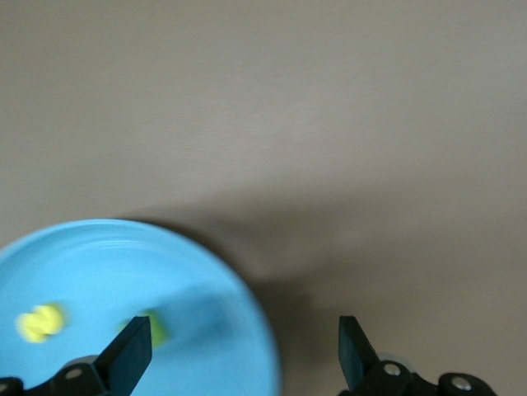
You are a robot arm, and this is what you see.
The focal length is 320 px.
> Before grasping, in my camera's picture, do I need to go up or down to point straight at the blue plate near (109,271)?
Up from the camera's view.
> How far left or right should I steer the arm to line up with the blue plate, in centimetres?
Approximately 9.0 centimetres to the left.
